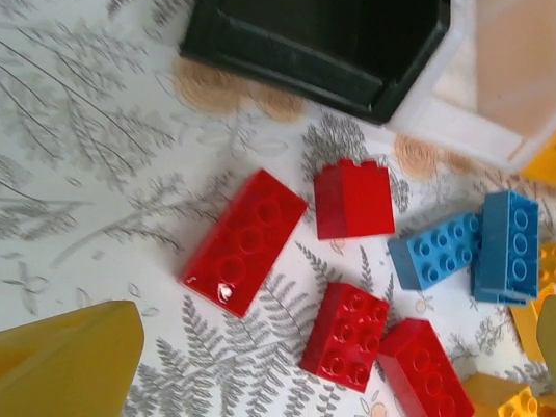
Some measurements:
How much should the hand move in the plane perpendicular to the gripper's axis to point right at the stray red lego at (x=420, y=374)? Answer in mm. right by 46, then down by 129
gripper to the blue lego at (x=427, y=256): go left or go right? right
How far away along the pointing direction is the stray red lego at (x=420, y=374) from the gripper fingertips? Answer in mm. 82
Along the gripper's pointing direction, how far is the fingertip plane from the blue lego at (x=427, y=256)? Answer in mm. 126
